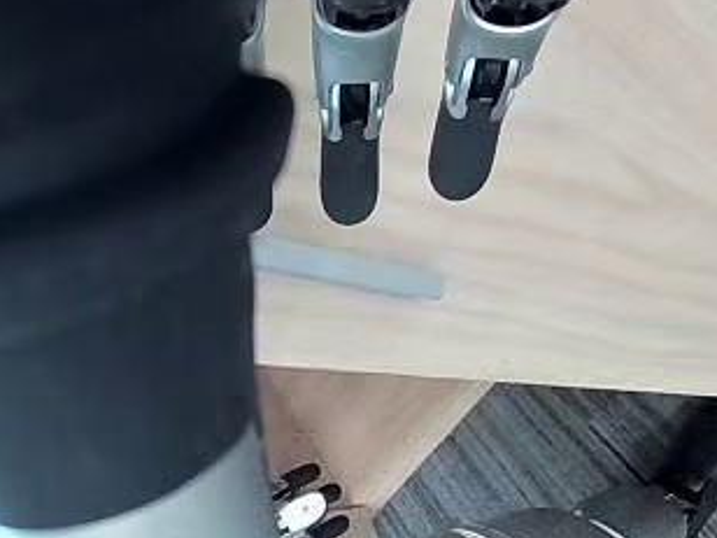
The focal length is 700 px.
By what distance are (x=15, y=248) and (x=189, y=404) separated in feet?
0.132

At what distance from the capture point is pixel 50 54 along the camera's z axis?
52 millimetres

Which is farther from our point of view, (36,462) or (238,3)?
(36,462)

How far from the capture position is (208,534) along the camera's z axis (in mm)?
108

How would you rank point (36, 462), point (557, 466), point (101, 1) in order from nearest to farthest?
point (101, 1) < point (36, 462) < point (557, 466)

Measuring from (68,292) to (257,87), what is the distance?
0.098ft

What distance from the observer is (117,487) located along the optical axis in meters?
0.091

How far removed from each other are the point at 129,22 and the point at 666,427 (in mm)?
802

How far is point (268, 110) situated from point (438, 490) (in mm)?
892

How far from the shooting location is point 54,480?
0.281 ft

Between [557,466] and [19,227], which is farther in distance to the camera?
[557,466]

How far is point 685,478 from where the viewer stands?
736mm

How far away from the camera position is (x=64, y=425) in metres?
0.080

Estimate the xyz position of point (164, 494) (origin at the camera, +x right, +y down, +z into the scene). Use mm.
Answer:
(-28, 33, 97)

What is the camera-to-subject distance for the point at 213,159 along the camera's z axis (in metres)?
0.068

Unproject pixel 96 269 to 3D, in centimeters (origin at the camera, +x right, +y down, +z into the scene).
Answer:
(-2.3, 0.0, 6.0)

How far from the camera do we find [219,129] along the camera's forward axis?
69 millimetres

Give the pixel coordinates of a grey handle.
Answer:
(348, 273)
